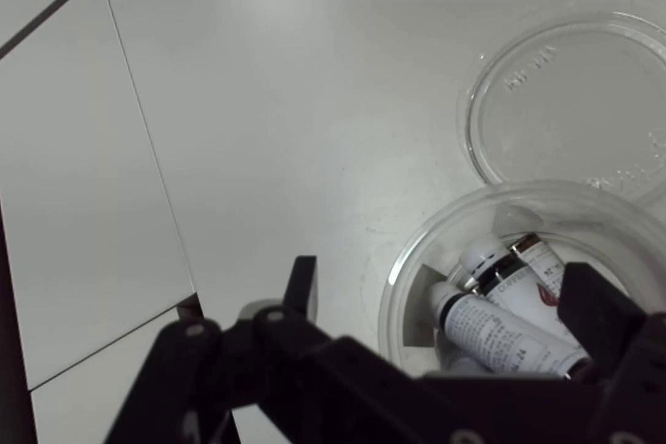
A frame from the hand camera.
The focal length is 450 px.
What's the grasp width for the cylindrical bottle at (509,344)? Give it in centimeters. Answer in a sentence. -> The cylindrical bottle at (509,344) has a width of 2.4 centimeters.
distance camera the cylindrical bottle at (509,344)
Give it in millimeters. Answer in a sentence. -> The cylindrical bottle at (509,344) has a depth from the camera of 178 millimeters.
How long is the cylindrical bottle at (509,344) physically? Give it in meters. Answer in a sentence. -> The physical length of the cylindrical bottle at (509,344) comes to roughly 0.068 meters.
